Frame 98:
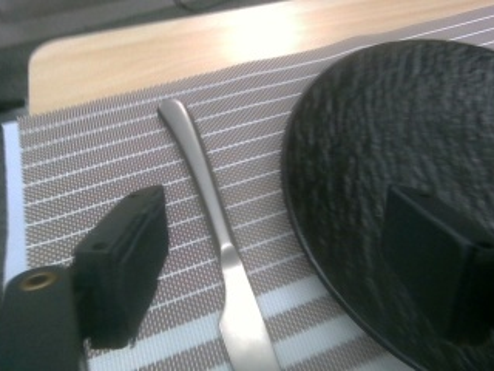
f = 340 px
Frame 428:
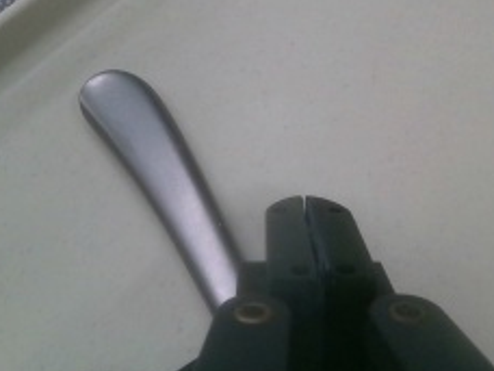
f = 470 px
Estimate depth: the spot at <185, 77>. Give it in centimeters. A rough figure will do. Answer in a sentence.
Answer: The depth is 13 centimeters.
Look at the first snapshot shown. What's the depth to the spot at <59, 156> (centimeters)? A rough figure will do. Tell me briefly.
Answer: 20 centimeters from the camera.
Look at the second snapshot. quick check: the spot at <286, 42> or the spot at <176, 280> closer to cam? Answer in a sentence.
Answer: The spot at <176, 280> is closer to the camera.
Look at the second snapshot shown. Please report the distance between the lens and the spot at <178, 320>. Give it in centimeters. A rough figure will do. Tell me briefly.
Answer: Maybe 11 centimeters.
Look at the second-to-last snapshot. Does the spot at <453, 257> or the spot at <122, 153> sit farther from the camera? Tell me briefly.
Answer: Looks like the spot at <122, 153>.
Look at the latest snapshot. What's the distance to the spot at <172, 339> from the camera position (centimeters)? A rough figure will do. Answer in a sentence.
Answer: The depth is 11 centimeters.
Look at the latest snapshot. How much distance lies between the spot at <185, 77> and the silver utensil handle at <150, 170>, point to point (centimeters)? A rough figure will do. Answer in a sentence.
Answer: The distance is about 3 centimeters.
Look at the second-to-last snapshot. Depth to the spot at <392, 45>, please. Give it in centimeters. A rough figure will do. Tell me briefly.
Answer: Approximately 22 centimeters.
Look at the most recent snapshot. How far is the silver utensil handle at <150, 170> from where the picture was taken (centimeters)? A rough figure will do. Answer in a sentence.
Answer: It's 12 centimeters away.
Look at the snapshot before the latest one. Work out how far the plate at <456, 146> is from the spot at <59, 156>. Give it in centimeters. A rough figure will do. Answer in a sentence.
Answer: It comes to 24 centimeters.
